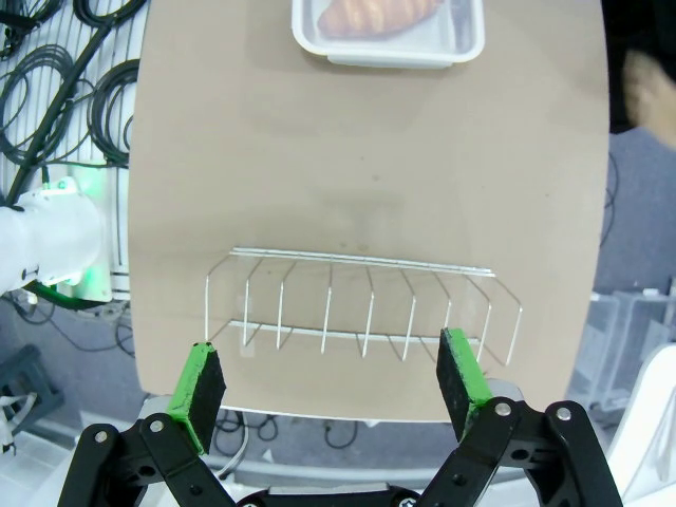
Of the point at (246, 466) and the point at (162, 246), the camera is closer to the point at (162, 246).
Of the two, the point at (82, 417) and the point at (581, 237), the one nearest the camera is the point at (581, 237).
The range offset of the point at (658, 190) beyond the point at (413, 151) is 0.8 m.
